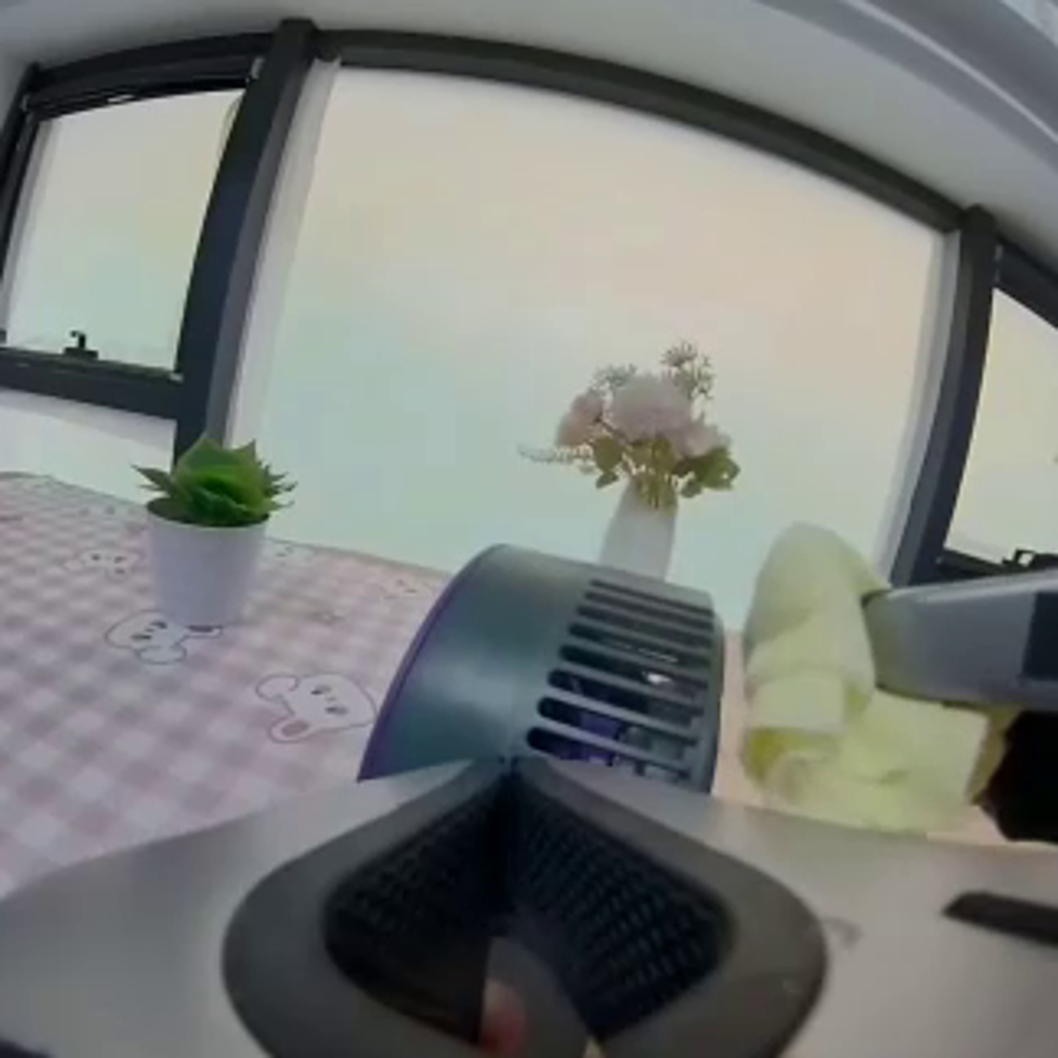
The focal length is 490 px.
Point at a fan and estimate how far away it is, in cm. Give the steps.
Location: (555, 666)
Opposite edges: (405, 660), (719, 672)
Apparent size = √((719 − 405)² + (672 − 660)²) = 314 px
Real size ≈ 8.3 cm
Distance from the camera = focal length × real size / apparent size = 490 × 8.3 / 314 = 13.0 cm
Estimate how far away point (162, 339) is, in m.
1.009
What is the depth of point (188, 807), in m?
0.212
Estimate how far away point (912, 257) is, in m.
0.927
